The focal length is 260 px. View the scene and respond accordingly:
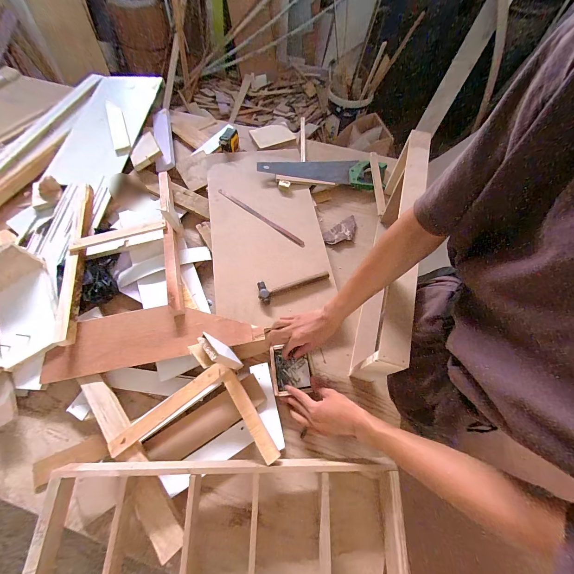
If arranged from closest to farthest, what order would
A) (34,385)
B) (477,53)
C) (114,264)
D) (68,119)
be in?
(34,385) < (114,264) < (68,119) < (477,53)

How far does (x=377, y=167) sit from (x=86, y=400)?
3.409 ft

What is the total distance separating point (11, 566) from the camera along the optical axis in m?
1.021

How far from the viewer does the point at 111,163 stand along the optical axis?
0.813m

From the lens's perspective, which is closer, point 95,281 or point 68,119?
point 95,281

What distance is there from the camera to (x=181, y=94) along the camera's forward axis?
189.6 cm

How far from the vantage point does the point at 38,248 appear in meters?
0.691

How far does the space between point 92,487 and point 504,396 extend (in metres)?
0.701

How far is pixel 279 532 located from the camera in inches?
19.28

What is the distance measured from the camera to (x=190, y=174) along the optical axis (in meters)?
0.827

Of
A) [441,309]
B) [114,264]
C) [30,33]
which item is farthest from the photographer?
[30,33]

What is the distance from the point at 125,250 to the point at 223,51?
2308 millimetres

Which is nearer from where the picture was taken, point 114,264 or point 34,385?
point 34,385

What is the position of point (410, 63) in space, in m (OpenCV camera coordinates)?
(0.799, -1.449, 1.678)

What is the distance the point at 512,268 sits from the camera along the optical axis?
0.252 metres

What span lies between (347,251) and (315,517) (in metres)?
0.622

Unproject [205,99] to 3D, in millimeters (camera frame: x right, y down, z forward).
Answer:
(-618, -1421, 1963)

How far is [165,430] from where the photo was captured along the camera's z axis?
547mm

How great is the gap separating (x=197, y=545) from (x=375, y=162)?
109.8cm

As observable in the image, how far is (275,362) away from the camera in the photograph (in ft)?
1.913

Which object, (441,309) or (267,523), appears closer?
(441,309)

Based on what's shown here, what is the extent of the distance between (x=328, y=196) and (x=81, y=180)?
2.522 ft

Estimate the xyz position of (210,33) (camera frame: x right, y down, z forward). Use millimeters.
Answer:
(-547, -1820, 1853)
